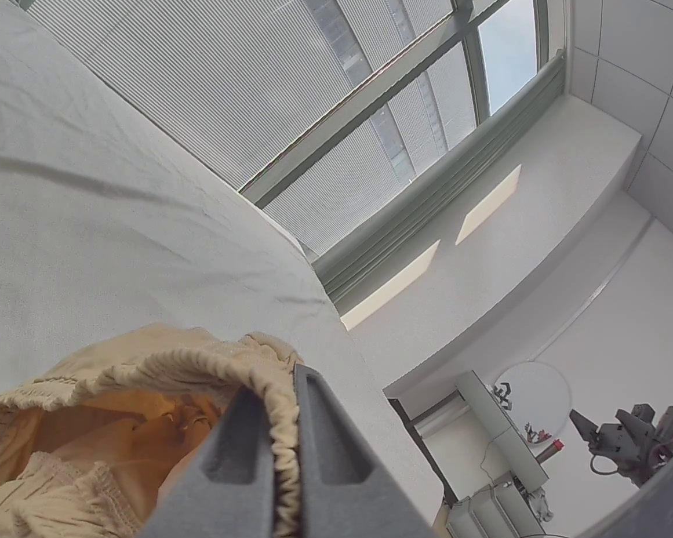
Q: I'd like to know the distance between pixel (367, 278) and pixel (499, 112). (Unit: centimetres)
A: about 157.0 cm
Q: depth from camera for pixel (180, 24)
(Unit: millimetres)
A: about 776 mm
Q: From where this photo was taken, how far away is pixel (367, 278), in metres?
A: about 2.349 m
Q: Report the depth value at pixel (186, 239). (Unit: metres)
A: about 0.625 m
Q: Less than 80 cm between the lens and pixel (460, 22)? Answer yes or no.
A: no
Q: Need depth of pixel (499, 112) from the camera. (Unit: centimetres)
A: about 189.3 cm
